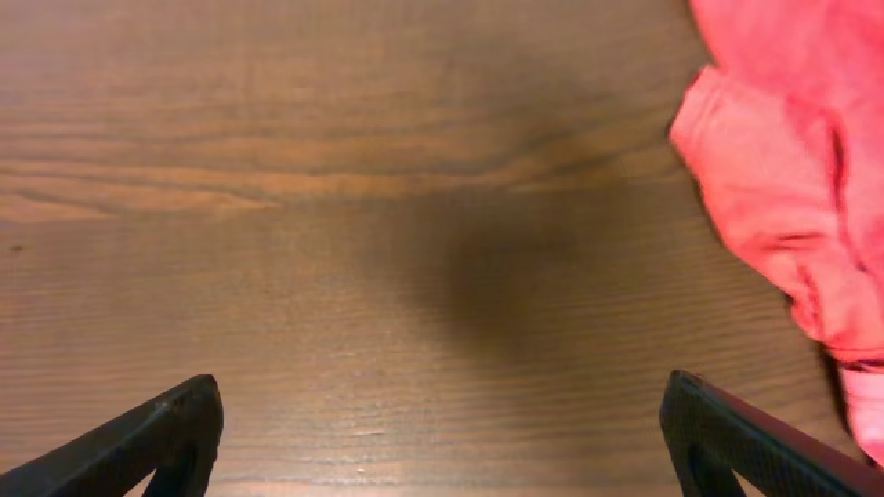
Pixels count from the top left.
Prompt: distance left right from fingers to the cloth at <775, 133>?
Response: right by 21.4 cm

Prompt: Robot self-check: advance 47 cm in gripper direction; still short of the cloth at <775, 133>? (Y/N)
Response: N

